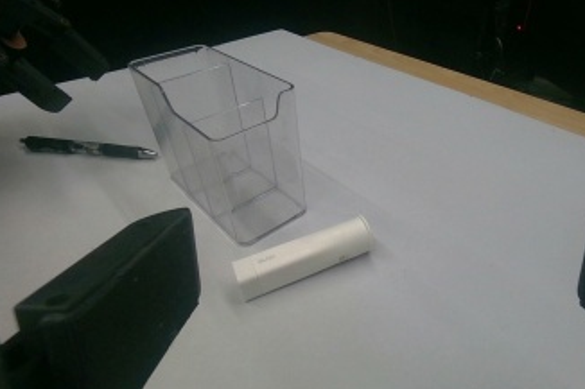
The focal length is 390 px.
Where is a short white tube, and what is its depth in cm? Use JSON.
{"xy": [298, 259], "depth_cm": 24.0}
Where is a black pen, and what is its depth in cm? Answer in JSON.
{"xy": [36, 144], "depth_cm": 37.6}
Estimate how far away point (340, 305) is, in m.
0.235
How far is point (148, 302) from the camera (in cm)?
6.8
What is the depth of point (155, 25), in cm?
86.9
